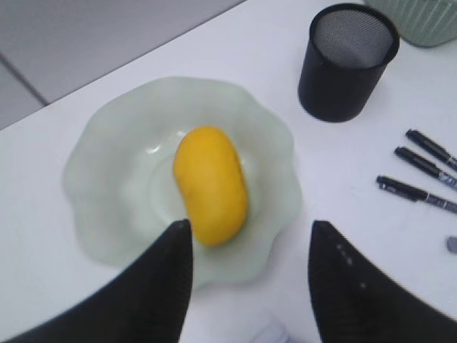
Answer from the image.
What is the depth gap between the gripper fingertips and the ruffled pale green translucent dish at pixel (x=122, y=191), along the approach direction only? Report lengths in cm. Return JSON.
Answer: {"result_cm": 23.3}
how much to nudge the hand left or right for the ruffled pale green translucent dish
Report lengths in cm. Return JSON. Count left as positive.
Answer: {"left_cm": 12.4}
